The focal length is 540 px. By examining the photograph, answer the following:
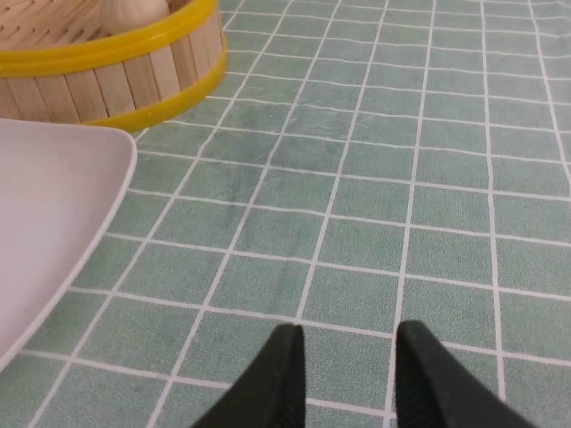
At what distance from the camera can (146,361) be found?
242 mm

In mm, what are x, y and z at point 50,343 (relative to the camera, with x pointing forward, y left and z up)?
(251, 106, -59)

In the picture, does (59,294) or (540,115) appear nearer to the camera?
(59,294)

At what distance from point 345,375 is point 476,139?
0.676ft

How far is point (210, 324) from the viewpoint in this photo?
0.256 m

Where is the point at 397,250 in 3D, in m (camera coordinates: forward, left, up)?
(0.288, -0.060, -0.020)

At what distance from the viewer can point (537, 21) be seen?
0.501 metres

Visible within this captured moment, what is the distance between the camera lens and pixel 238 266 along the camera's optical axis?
28.3cm

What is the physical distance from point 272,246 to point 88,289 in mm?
94

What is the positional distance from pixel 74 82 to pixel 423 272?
0.242 metres

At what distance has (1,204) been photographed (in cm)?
31.7

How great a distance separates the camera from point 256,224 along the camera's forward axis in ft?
1.004

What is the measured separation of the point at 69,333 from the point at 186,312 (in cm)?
5.3

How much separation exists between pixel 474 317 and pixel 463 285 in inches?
0.80

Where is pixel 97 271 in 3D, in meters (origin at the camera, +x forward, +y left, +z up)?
(0.282, 0.096, -0.030)

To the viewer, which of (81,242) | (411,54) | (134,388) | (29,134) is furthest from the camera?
(411,54)

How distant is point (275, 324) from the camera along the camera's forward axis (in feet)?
0.836

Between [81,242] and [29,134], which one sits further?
[29,134]

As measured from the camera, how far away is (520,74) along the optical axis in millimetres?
427

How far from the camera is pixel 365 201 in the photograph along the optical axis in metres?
0.319

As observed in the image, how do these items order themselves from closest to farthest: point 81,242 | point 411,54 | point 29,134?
point 81,242 → point 29,134 → point 411,54

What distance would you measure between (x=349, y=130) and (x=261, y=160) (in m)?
0.068

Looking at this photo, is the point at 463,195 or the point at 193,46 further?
the point at 193,46
